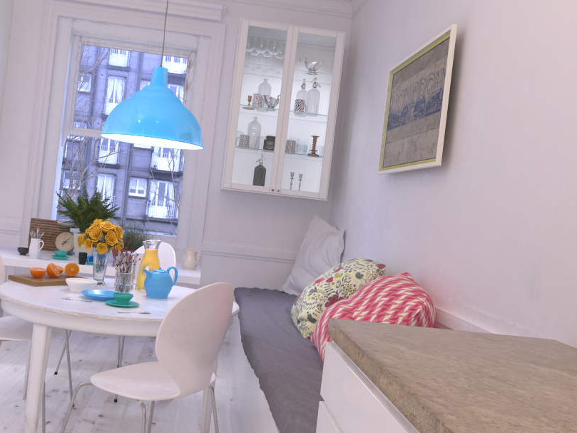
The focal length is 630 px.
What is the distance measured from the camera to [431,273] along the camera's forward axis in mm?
2928

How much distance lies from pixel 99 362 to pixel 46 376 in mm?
466

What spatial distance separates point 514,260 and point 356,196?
2.34 metres

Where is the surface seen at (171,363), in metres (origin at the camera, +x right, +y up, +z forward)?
(-0.40, -0.50, 2.13)

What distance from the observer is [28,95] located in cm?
498

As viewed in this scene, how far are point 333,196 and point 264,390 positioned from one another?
303 cm

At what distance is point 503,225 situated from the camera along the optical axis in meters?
2.30

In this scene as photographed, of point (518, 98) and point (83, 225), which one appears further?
point (83, 225)

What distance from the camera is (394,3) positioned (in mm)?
4077

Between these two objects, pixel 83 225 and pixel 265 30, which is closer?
pixel 83 225

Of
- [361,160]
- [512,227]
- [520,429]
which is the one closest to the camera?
[520,429]

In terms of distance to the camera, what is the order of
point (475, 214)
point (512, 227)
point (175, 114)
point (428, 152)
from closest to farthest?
point (512, 227), point (475, 214), point (428, 152), point (175, 114)

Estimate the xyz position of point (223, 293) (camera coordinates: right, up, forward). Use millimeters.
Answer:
(-233, -276, 2258)

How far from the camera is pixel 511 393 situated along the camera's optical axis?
1.14m

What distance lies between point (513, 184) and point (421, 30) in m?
1.51

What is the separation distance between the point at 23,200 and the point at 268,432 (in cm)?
348

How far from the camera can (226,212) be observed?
5.21m

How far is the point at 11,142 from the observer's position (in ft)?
16.3

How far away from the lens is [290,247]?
5.29 meters

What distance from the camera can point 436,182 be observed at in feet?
9.82

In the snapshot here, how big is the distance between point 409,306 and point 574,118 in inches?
39.4

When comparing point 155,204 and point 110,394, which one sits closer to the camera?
point 110,394

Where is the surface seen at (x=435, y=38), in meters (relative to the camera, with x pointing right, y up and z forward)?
(0.69, 0.84, 3.03)
